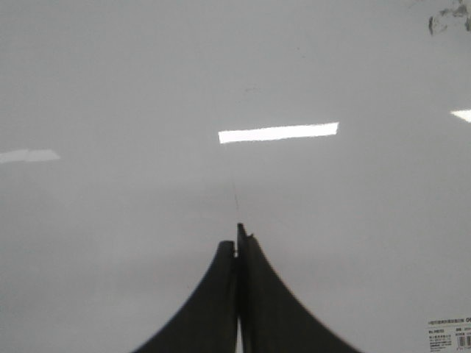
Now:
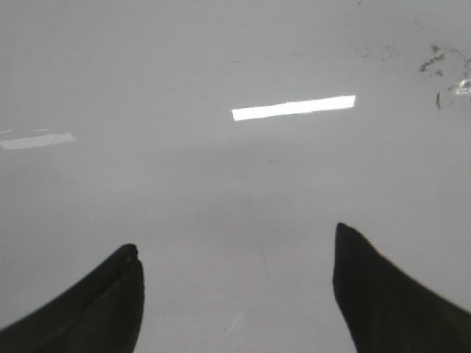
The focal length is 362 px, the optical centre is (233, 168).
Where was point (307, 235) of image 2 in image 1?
[286, 172]
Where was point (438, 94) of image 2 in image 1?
[430, 18]
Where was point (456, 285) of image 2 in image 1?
[454, 230]
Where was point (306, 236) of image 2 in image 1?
[285, 173]
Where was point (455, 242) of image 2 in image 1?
[452, 180]
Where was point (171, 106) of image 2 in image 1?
[137, 25]
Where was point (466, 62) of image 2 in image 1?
out of view
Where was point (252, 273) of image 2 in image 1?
[222, 216]
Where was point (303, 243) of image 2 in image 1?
[281, 180]
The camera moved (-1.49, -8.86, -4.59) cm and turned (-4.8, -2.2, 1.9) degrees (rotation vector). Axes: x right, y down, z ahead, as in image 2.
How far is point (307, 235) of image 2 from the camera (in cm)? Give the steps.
In image 1: (286, 172)
Lens distortion: small
Without the rotation = (286, 172) rotated by (4.8, 2.2, -1.9) degrees = (300, 140)
Parallax in y = 140 - 235 = -95 px
Pixels from centre = 140 - 168 = -28 px
Depth = (focal length * move down - pixels from centre * move ahead) / parallax = (362 * (-8.86) - (-28) * (-4.59)) / (-95) = (-3207.32 - 128.52) / (-95) = -3335.84 / (-95) = 35.1 cm
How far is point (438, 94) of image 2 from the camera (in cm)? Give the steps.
In image 1: (430, 18)
Lens distortion: small
Without the rotation = (430, 18) rotated by (4.8, 2.2, -1.9) degrees = (451, -30)
Parallax in y = -30 - 94 = -124 px
Pixels from centre = -30 - 168 = -198 px
Depth = (focal length * move down - pixels from centre * move ahead) / parallax = (362 * (-8.86) - (-198) * (-4.59)) / (-124) = (-3207.32 - 908.82) / (-124) = -4116.14 / (-124) = 33.2 cm
